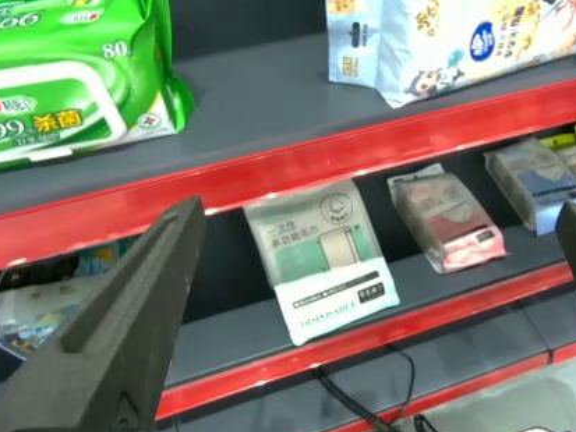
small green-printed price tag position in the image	Not in this picture.
